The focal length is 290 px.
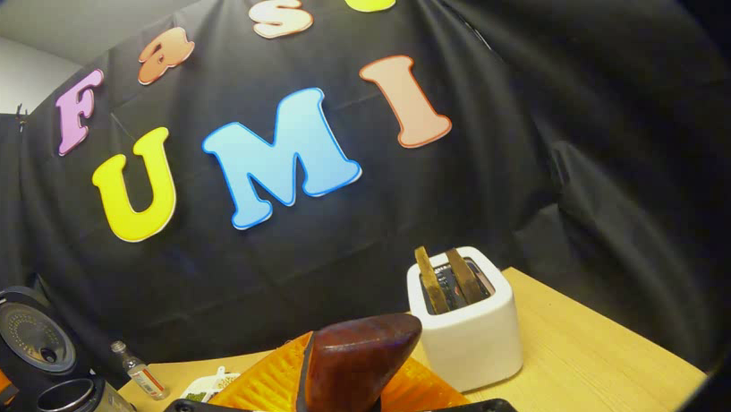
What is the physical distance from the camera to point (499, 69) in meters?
0.700

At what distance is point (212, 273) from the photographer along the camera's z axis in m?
0.656

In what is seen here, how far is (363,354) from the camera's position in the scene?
0.200 ft

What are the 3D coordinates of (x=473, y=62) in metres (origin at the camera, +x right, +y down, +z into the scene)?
(0.339, -0.495, 0.727)

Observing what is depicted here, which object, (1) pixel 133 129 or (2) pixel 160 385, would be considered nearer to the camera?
(2) pixel 160 385

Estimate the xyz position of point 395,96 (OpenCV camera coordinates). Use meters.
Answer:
(0.090, -0.346, 0.743)

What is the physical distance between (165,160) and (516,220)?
1.020 meters

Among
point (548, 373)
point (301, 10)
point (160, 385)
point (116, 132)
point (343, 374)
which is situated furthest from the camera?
point (301, 10)

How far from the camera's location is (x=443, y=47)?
0.756 metres

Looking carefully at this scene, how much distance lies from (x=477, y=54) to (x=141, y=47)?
114.4 cm

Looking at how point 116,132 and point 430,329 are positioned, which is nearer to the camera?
point 430,329

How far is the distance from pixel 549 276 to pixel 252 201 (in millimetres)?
886

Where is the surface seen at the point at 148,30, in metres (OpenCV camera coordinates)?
(-0.793, -0.776, 0.642)

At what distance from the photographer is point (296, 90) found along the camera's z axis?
0.716 metres

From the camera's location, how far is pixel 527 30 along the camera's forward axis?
0.549m

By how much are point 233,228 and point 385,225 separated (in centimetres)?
38.8

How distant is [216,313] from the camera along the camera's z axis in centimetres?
65.6

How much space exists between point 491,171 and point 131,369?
111.8cm

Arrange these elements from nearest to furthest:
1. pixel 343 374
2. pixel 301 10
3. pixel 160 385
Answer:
pixel 343 374
pixel 160 385
pixel 301 10

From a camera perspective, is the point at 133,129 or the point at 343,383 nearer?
the point at 343,383

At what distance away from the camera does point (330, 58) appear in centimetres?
73.6

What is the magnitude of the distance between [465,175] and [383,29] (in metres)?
0.596

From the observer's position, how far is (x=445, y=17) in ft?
2.386
